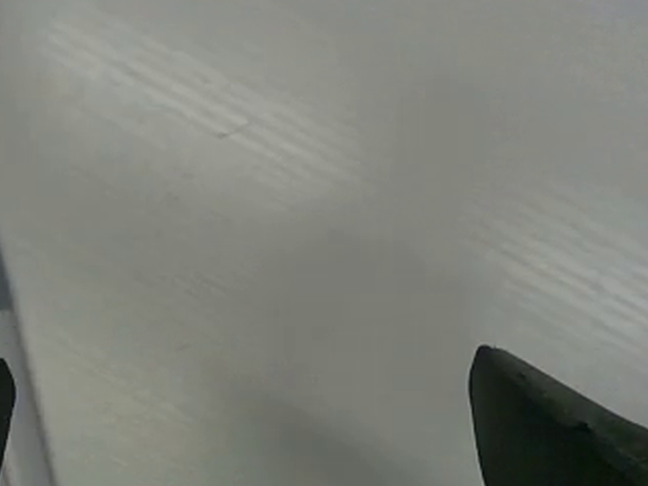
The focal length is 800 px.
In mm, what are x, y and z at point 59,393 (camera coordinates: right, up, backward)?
(-89, -51, -263)

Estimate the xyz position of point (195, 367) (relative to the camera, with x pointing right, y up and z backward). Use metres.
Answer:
(-0.042, -0.041, -0.260)

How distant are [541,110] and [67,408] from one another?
0.596 feet

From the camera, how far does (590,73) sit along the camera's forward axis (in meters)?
0.254

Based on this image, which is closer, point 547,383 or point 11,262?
point 547,383

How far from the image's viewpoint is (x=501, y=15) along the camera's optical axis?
0.840 ft

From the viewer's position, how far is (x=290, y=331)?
0.258 metres

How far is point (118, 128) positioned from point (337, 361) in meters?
0.105

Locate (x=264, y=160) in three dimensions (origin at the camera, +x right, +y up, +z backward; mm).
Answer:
(-20, 26, -260)

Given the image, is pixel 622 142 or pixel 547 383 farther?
pixel 622 142

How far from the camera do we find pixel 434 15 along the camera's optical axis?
257mm

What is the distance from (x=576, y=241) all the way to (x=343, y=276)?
2.86 inches

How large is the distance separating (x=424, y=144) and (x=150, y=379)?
0.384ft

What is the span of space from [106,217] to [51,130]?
35mm

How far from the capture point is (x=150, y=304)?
0.859ft

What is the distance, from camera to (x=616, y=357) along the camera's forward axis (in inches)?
9.89

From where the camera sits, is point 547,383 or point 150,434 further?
point 150,434

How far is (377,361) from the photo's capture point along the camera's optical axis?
0.256m

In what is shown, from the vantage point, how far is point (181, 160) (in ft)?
0.860

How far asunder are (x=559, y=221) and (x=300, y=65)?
0.312 feet

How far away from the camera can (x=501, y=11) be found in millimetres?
256
